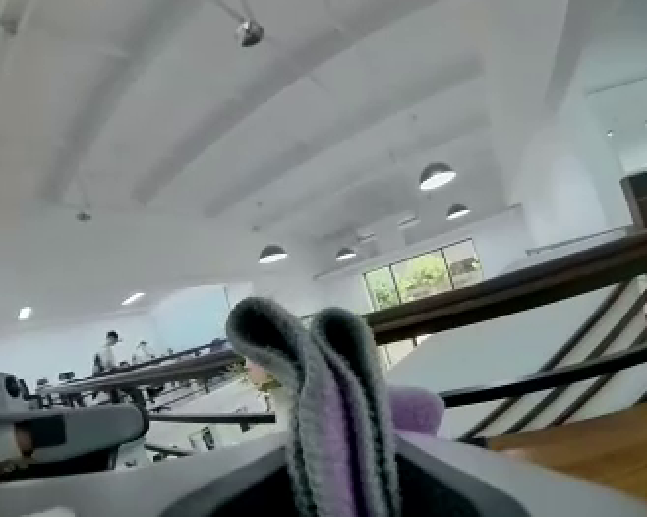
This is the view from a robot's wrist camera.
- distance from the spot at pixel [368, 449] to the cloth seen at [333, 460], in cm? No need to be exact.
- ~1 centimetre
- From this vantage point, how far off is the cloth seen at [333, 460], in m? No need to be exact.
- ~0.07 metres
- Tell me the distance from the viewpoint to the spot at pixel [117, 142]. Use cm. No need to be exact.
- ~366 centimetres
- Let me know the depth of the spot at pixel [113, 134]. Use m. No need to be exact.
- ~3.51 metres
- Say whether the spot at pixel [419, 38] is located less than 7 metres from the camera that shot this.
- yes
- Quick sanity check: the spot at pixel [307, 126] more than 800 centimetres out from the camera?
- no
